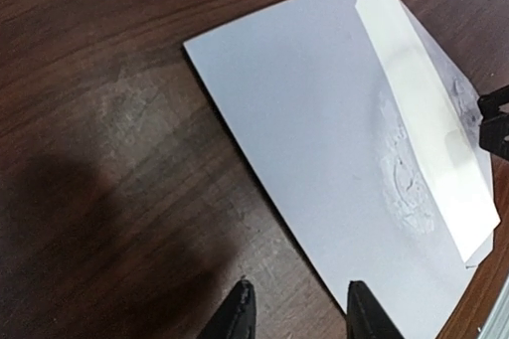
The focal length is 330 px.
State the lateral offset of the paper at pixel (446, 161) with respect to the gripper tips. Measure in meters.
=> Right: 0.093 m
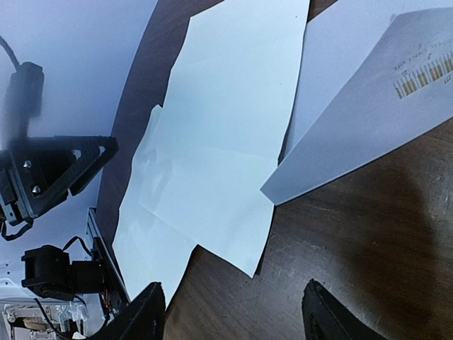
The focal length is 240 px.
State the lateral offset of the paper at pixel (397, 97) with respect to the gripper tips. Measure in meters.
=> Right: 0.070 m
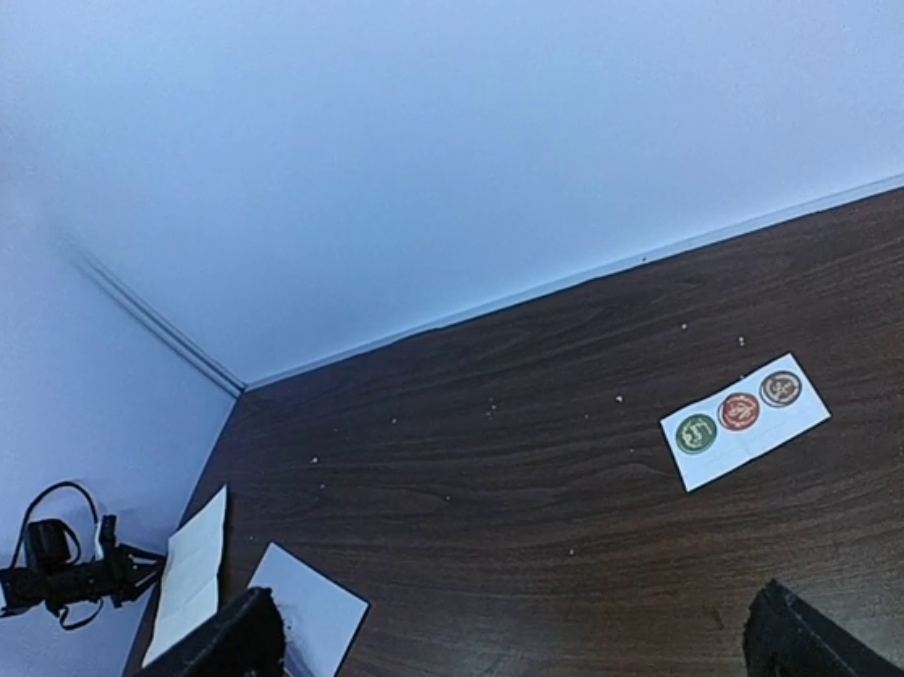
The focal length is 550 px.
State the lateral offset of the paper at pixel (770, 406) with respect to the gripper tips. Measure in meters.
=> Right: 0.188 m
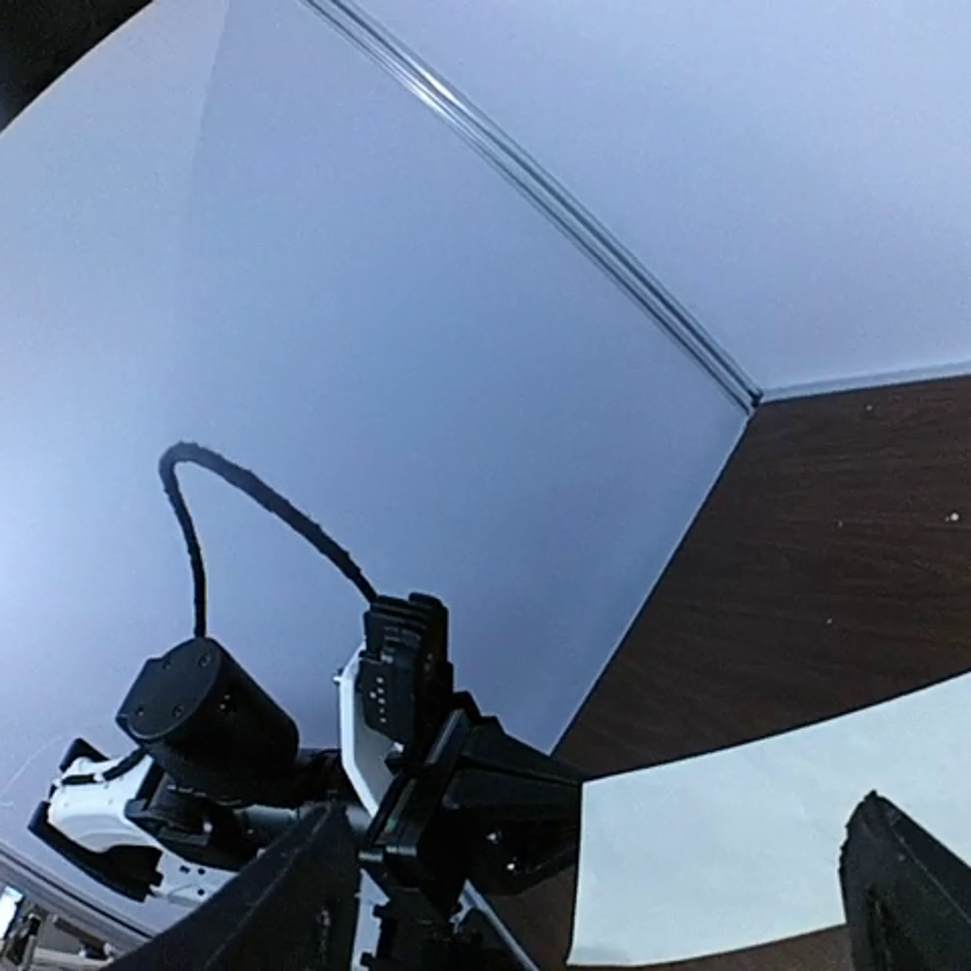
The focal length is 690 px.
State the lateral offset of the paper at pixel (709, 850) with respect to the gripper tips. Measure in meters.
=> Right: 0.038 m
